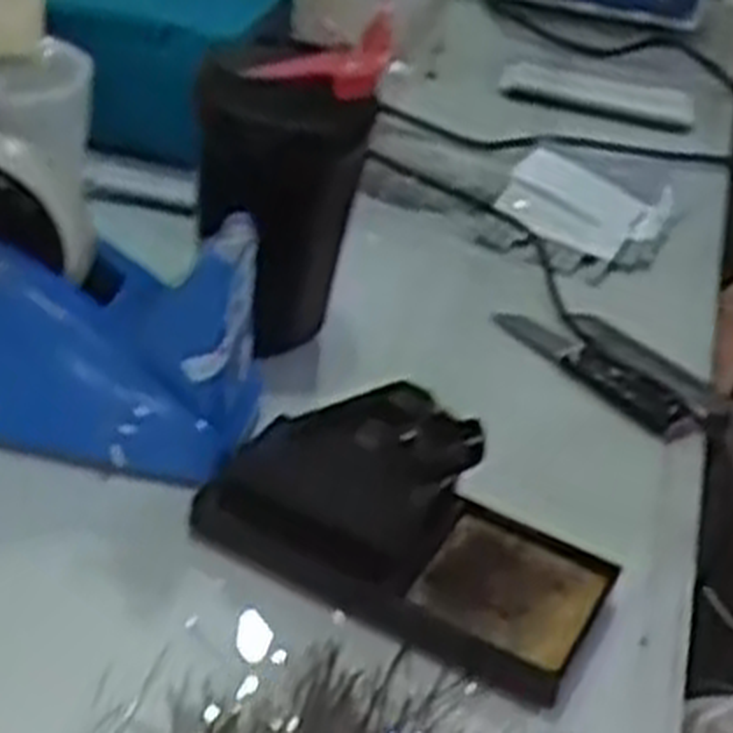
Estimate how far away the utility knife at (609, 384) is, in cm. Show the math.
Edges: (506, 313), (688, 434)
Real span across the view ≈ 11.0 cm
Apparent span = √((688 − 506)² + (434 − 313)²) = 219 px
Focal length ≈ 1300 px
Distance from the camera = focal length × real span ÷ apparent span = 1300 × 11.0 ÷ 219 = 65.3 cm
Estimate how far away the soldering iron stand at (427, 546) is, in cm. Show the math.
Edges: (249, 440), (595, 619)
Real span across the view ≈ 15.1 cm
Apparent span = √((595 − 249)² + (619 − 440)²) = 390 px
Distance from the camera = focal length × real span ÷ apparent span = 1300 × 15.1 ÷ 390 = 50.3 cm
